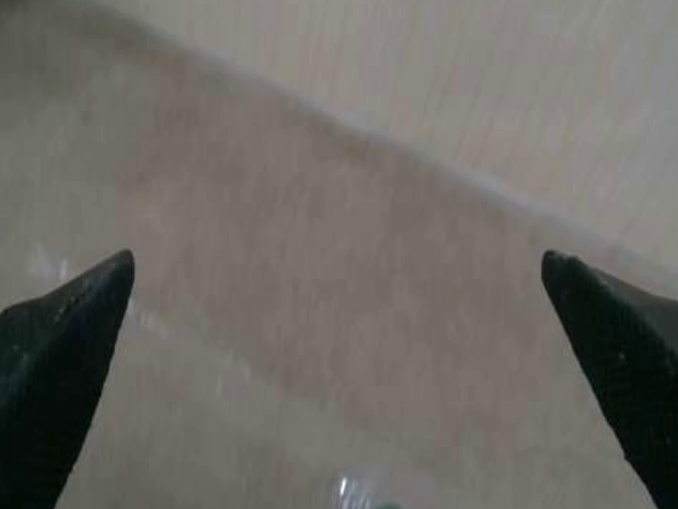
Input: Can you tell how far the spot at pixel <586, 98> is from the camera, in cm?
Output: approximately 58.3 cm
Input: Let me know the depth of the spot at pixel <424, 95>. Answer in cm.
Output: approximately 61.2 cm
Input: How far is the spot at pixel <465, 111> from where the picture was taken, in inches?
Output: approximately 23.9 in
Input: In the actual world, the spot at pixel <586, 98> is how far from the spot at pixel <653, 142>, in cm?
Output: approximately 8.5 cm
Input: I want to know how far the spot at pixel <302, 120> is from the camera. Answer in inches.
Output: approximately 26.3 in
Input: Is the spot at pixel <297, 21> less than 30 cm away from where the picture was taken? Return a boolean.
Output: false
